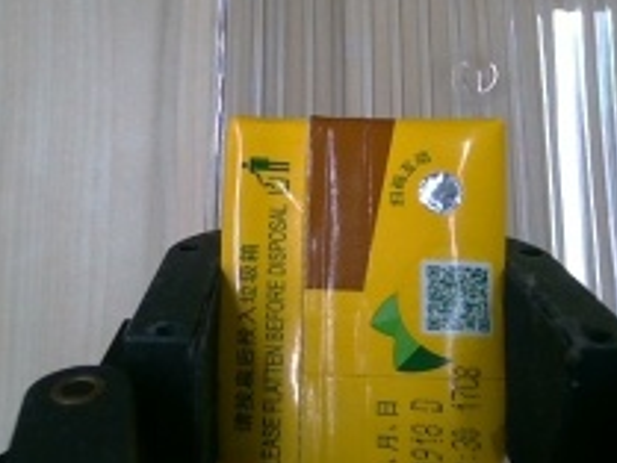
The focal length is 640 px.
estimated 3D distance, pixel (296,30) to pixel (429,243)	0.174 m
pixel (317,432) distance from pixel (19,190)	0.187 m
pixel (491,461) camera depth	0.073 m
